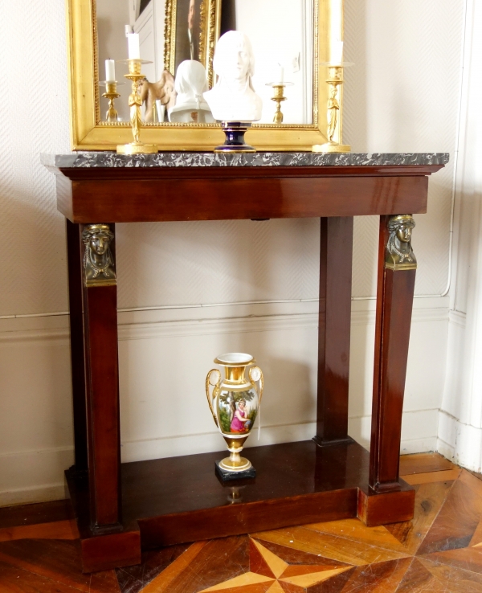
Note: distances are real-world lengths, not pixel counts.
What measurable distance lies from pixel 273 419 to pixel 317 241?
627mm

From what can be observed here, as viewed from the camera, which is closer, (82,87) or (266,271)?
(82,87)

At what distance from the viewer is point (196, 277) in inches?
81.7

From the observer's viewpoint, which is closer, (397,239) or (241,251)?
(397,239)

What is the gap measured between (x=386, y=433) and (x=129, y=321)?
2.77 ft

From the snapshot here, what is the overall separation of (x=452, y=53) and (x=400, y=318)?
3.40ft

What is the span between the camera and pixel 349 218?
2064 millimetres

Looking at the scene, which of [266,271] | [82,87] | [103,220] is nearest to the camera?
[103,220]

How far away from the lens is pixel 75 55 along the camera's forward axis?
1787mm

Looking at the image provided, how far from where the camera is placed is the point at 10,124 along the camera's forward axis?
1847 mm

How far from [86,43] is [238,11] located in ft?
1.51

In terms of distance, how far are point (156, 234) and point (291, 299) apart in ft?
1.66

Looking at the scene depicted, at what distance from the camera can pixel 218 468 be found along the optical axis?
196 cm

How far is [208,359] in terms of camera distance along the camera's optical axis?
2135 mm

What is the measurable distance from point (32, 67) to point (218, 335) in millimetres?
976

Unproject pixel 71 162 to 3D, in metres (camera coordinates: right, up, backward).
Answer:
(-0.36, 0.29, -1.39)

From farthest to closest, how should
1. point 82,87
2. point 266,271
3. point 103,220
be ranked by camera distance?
point 266,271
point 82,87
point 103,220

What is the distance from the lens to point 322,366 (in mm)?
2148

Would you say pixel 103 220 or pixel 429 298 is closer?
pixel 103 220

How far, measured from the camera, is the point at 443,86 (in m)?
2.22

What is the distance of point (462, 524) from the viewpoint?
1.90 m

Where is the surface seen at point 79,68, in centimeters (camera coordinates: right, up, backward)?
(-45, 63, -179)

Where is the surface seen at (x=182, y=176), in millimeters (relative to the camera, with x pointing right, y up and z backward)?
(-136, 280, -1508)
